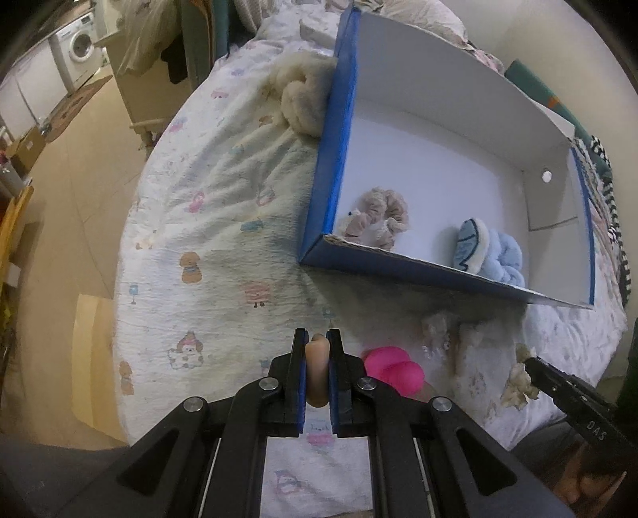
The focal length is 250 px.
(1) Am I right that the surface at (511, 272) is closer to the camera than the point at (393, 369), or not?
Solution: no
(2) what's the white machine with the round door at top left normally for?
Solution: washing clothes
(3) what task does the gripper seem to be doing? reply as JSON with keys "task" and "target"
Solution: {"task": "picking up small items from the bed, likely to put in the box", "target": "small beige object in the jaws"}
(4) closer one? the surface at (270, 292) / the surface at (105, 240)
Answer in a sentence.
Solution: In the comparison between the surface at (270, 292) and the surface at (105, 240), the closer to the camera is the surface at (270, 292).
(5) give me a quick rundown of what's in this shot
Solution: A black gripper is holding a small beige object over a bed with a patterned white sheet. An open box with a white inside and blue edges sits on the bed, holding a scrunched greyish-beige fabric item and a light blue fluffy one. A bright pink item lies near the gripper, and a front-loading washing machine is visible in the background.
